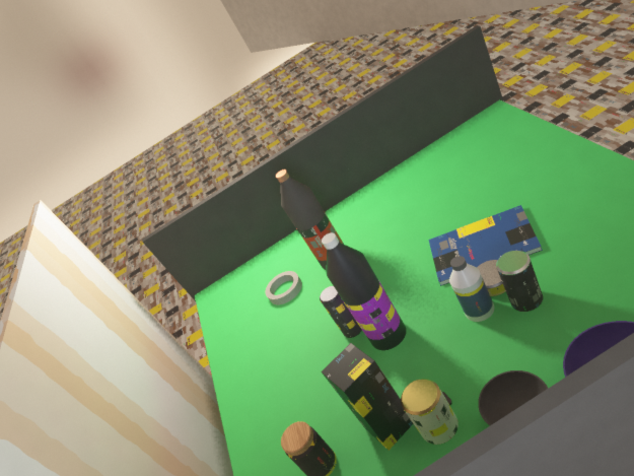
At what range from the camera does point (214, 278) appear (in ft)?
5.891

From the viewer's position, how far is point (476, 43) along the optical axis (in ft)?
5.555

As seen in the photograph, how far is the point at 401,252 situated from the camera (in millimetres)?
1482

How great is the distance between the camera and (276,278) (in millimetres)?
1616

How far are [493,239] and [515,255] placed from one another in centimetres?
22.6

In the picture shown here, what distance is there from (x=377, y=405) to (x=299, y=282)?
603 mm

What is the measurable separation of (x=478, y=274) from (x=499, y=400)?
0.826 feet

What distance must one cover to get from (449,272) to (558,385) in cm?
81.2

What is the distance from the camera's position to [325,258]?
60.53 inches

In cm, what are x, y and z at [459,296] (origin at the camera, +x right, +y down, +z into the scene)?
(29.5, 12.2, 116.5)

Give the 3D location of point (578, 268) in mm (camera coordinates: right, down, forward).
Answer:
(549, 64, 1172)

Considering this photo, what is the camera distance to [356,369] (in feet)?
3.218

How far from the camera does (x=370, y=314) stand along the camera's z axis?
3.892 feet

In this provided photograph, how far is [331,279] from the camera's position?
1148mm

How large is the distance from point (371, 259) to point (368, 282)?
0.369 metres

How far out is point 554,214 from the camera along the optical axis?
1.320 m

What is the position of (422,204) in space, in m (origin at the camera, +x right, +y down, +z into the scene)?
(0.297, -0.094, 1.591)
